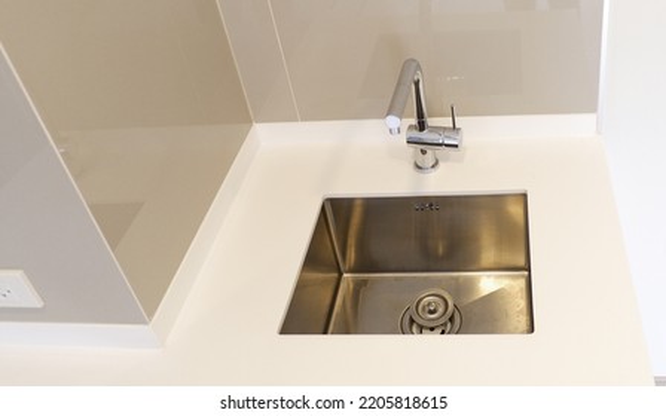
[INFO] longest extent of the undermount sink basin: 0.44 metres
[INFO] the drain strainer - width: 0.11 metres
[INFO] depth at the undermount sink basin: 1.78 metres
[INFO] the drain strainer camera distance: 1.68 metres
